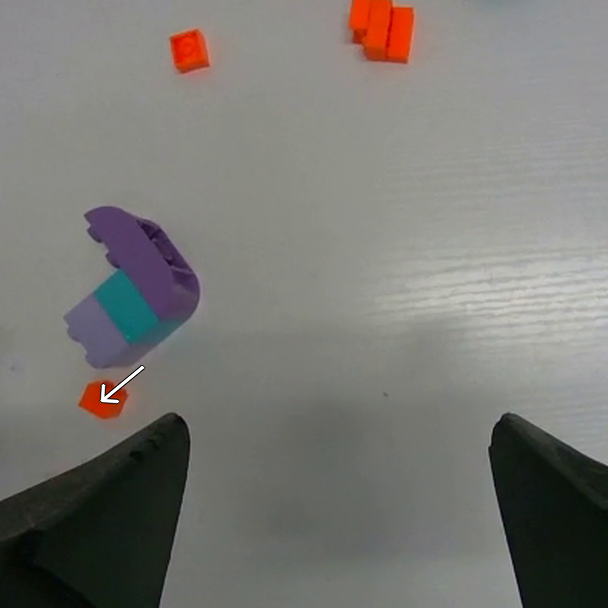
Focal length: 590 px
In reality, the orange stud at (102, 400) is 0.8 inches wide.
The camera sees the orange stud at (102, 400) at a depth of 11.6 inches.
